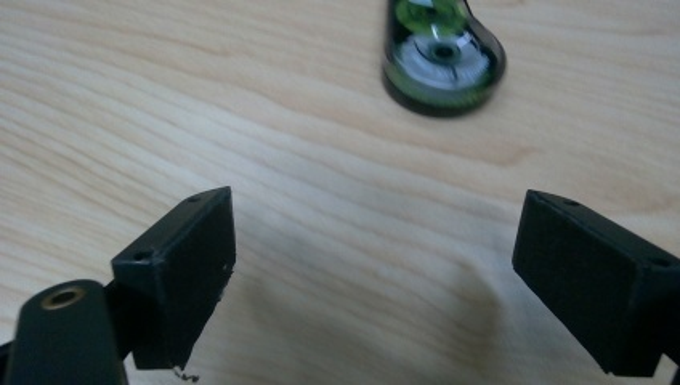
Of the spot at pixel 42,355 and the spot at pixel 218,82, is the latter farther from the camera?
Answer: Yes.
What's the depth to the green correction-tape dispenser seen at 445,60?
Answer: Approx. 135 millimetres.
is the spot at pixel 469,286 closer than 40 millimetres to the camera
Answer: No.
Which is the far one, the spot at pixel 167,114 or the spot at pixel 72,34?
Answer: The spot at pixel 72,34.
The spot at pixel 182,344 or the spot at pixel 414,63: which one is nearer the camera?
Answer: The spot at pixel 182,344.
